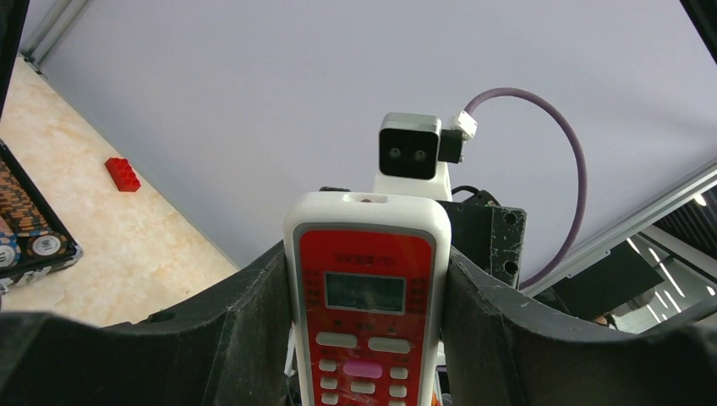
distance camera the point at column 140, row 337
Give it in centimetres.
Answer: 5.0 centimetres from the camera.
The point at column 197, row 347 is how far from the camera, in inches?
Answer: Somewhere near 2.6 inches.
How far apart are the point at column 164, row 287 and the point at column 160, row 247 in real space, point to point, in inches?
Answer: About 3.2 inches.
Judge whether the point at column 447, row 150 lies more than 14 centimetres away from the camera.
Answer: Yes
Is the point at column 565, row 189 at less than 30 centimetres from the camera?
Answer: No
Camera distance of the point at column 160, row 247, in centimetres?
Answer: Estimated at 63.9 centimetres.
